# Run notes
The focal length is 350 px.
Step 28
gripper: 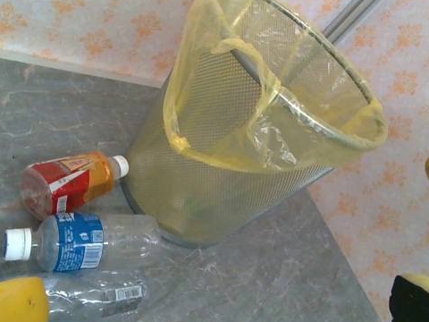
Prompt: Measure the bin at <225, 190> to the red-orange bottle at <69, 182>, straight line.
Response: Somewhere around 17.5 centimetres.

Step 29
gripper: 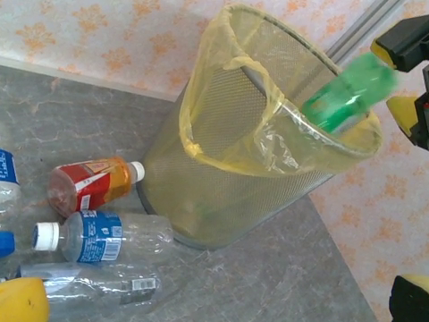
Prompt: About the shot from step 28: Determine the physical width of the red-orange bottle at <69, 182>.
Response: Close to 6.0 centimetres.

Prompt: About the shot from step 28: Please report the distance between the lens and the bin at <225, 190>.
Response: 39.8 centimetres.

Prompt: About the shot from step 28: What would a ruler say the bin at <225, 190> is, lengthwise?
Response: Roughly 33.6 centimetres at its longest.

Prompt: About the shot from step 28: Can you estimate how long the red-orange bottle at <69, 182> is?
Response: Estimated 13.4 centimetres.

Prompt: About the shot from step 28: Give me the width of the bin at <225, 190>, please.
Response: Close to 21.4 centimetres.

